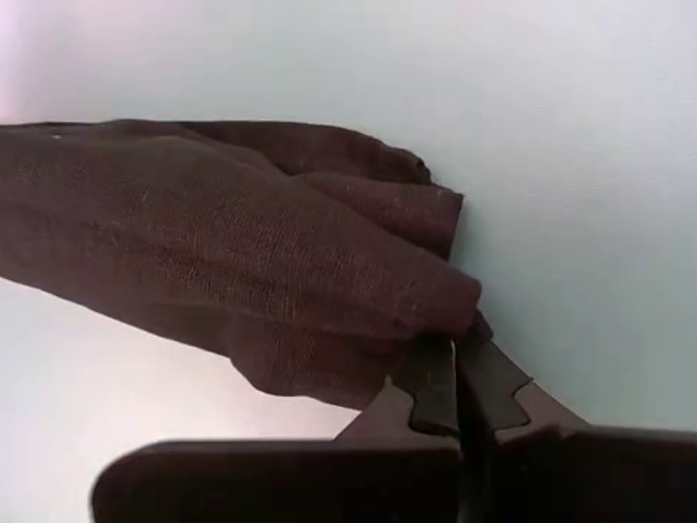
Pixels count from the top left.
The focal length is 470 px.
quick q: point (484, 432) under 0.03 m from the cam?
no
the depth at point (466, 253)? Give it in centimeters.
13.2 cm
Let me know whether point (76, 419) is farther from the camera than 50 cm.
no
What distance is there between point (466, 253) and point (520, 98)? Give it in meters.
0.045 m
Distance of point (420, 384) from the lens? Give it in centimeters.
7.3 cm
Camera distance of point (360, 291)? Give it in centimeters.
11.8 cm
